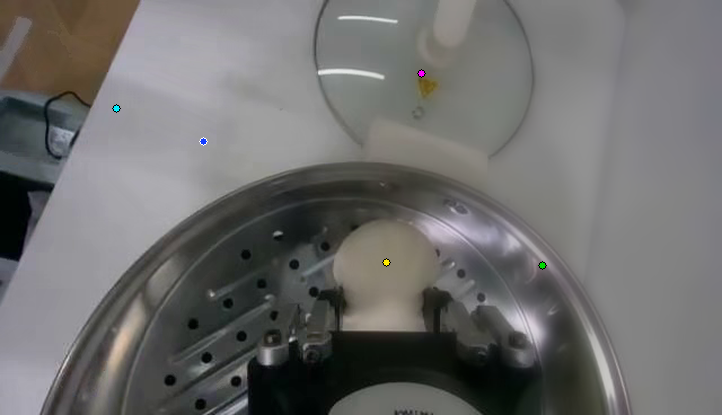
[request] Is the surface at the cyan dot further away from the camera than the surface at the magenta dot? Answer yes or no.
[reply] No.
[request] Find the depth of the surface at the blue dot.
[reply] 40.2 centimetres.
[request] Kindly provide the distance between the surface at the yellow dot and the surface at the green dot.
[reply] 9.1 centimetres.
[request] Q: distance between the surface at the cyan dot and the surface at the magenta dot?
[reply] 34.7 centimetres.
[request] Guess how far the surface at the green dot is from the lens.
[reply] 21.2 centimetres.
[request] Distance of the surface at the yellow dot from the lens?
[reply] 23.0 centimetres.
